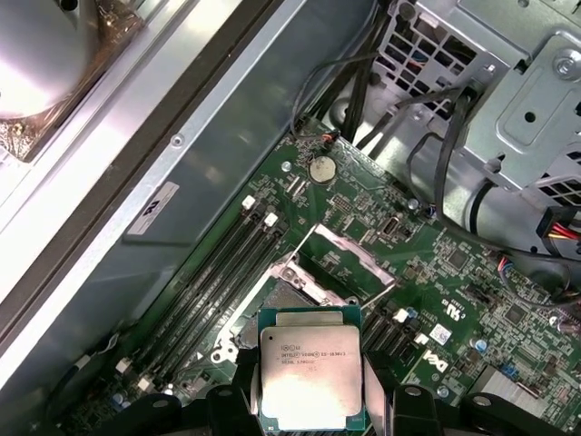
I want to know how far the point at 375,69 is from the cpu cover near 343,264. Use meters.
Somewhere around 0.158m.

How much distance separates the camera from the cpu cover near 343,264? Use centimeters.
It's roughly 27.1cm from the lens.

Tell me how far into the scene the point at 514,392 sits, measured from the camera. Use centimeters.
The camera is 25.5cm from the point at 514,392.

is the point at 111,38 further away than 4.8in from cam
Yes.

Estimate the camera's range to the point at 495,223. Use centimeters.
Roughly 28.4cm.

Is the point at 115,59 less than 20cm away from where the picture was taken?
No.

